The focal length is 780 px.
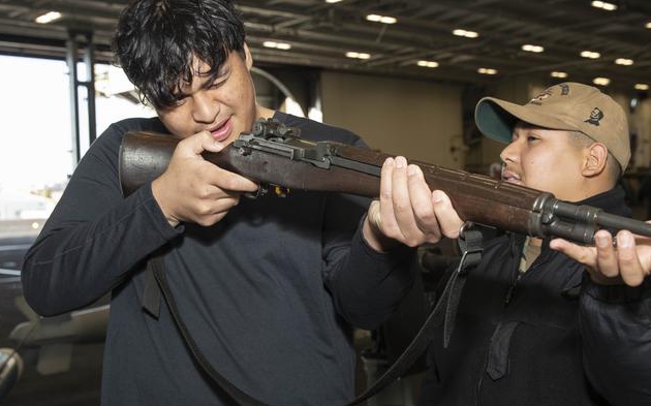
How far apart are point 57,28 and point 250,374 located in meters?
16.6

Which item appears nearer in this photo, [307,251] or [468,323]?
[307,251]

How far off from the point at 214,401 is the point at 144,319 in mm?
226

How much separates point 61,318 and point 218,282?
5729 millimetres

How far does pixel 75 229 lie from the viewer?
162 cm

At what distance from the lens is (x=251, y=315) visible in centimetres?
157

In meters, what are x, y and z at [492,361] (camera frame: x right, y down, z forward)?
(0.43, 0.41, 2.01)

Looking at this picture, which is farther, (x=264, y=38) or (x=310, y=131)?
(x=264, y=38)

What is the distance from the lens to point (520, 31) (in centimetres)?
1890

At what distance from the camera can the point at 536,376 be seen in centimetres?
195

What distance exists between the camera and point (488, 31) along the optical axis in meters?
18.9

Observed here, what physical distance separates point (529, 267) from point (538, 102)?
47cm

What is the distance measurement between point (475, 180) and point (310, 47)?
1901 cm

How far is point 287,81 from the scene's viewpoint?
23580 millimetres

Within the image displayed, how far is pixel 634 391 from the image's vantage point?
1.49 meters

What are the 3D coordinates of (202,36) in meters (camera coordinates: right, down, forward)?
(-0.24, -0.33, 1.56)

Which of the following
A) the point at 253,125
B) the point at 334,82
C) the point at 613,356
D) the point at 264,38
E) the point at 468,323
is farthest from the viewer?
the point at 334,82

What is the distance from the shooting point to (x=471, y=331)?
217 centimetres

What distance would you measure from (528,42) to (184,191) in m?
19.7

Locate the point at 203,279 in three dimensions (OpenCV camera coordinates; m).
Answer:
(-0.25, 0.16, 1.61)

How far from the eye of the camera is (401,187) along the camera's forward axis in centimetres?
148

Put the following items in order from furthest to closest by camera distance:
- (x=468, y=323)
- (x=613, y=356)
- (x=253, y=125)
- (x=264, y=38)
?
(x=264, y=38)
(x=468, y=323)
(x=253, y=125)
(x=613, y=356)

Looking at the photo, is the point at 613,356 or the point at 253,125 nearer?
the point at 613,356
